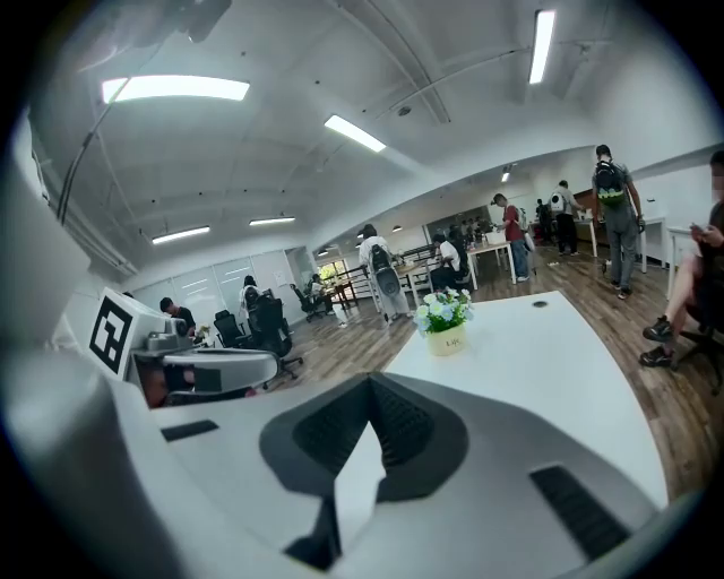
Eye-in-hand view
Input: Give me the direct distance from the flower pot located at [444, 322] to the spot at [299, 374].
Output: 2.18 m
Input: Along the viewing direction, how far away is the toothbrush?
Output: can't see any toothbrush
